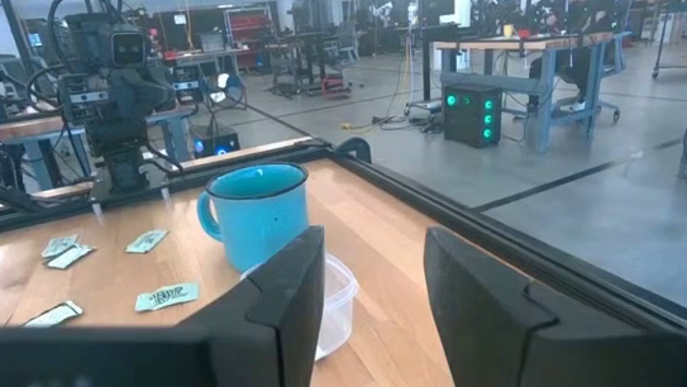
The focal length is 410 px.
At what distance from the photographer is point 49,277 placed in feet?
1.573

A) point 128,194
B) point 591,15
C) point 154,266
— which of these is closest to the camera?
point 154,266

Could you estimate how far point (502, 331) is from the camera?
68 millimetres

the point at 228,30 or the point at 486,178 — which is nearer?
the point at 486,178

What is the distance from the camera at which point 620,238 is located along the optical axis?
2.078m

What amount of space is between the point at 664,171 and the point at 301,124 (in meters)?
2.934

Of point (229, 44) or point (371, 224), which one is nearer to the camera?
point (371, 224)

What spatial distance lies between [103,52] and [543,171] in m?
2.983

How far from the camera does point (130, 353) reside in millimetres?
34

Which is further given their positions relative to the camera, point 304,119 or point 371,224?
point 304,119

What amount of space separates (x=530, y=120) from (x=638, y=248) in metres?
1.799

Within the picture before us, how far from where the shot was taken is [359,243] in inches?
19.25

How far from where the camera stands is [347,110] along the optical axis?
4550 millimetres

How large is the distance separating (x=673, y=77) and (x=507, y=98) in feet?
6.808

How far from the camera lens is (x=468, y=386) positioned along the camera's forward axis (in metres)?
0.082

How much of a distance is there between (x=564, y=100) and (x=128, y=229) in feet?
13.006

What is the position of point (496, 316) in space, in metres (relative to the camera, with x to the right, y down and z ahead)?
(0.026, 0.021, 0.070)

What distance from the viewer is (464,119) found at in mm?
3638

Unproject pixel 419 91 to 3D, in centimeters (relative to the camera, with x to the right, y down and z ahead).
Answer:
(87.3, -117.8, 475.4)

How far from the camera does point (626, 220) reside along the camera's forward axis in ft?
7.313

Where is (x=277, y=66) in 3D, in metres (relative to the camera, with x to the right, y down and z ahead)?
(-0.786, -1.516, 4.859)

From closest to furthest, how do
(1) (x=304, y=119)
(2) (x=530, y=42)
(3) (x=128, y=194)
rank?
(3) (x=128, y=194)
(2) (x=530, y=42)
(1) (x=304, y=119)

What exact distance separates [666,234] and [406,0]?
3.757m
